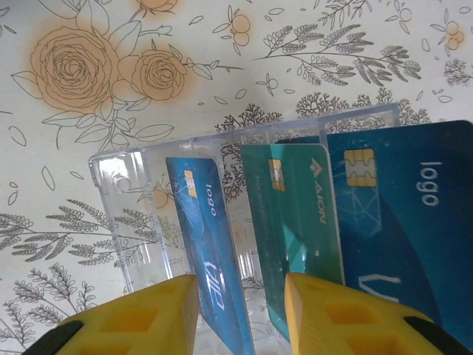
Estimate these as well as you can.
1. If the camera photo were rotated 180 degrees, which side of the credit card near [194, 179] would the teal card near [288, 177] appear on: right or left?
left
2. If things can only be pushed rightward in the camera's view, which of the teal card near [288, 177] or the credit card near [194, 179] should be pushed to widen the gap between them?
the teal card
